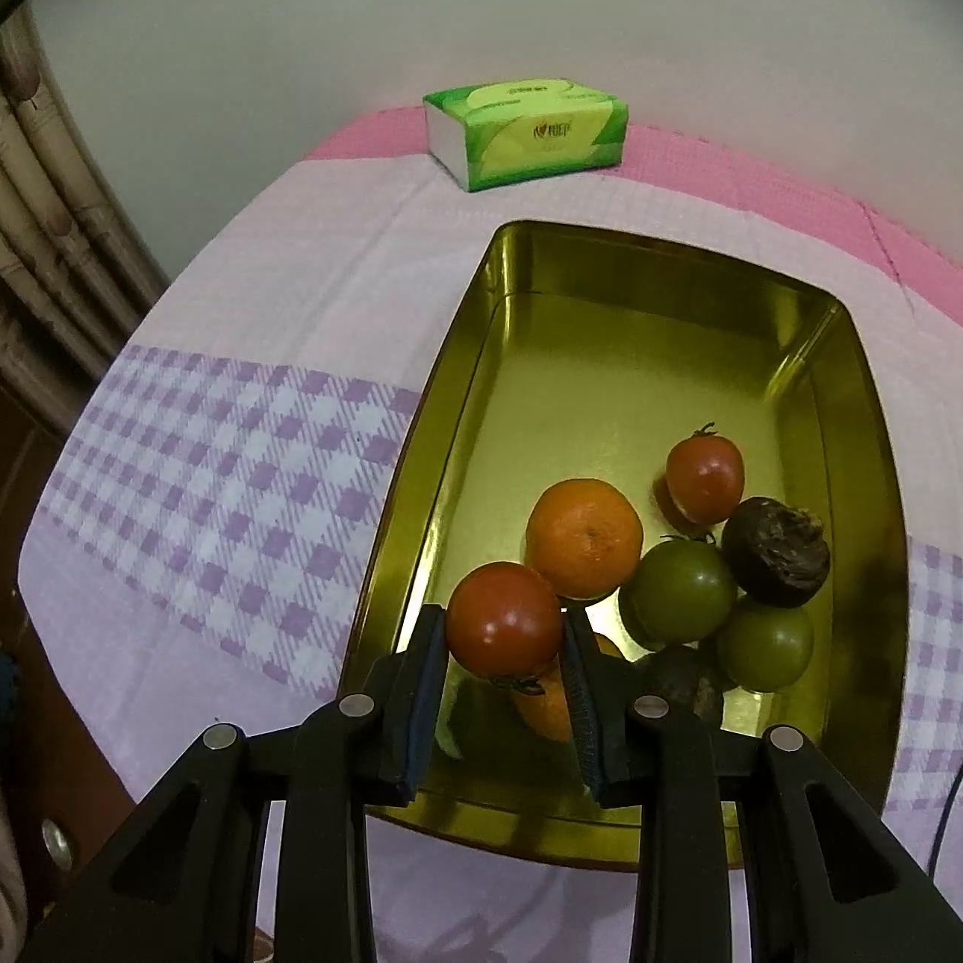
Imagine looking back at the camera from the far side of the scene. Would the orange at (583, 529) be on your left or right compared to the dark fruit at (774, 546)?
right
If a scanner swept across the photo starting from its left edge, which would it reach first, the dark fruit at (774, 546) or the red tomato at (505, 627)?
the red tomato
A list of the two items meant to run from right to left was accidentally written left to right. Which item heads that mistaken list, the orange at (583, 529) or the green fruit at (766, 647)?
the orange
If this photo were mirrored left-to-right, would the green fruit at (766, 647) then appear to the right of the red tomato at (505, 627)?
no
